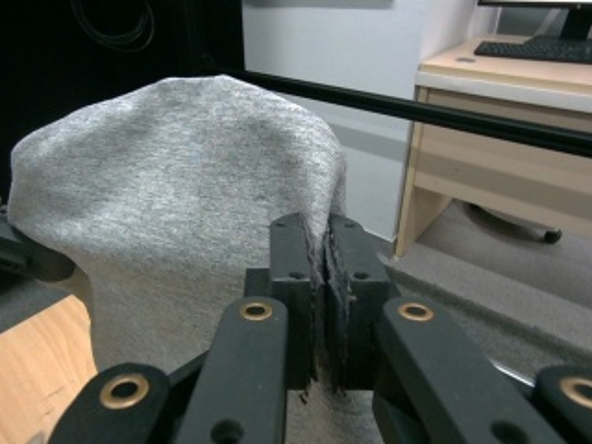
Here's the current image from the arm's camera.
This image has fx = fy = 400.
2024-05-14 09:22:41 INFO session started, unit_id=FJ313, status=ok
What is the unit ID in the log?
FJ313

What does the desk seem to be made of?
The desk seems to be made of light wood or a wood-look laminate.

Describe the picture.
A black robotic gripper pinches a piece of grey fabric in front of a black bar, with a desk and keyboard in the background.

How far is the keyboard located at <570, 54> from where the picture was taken? Give it in millimetres.
1186

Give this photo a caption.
Gripper holding grey cloth in an office

Depth-wise, point <426, 222> or point <37, 394>: which comes first?
point <37, 394>

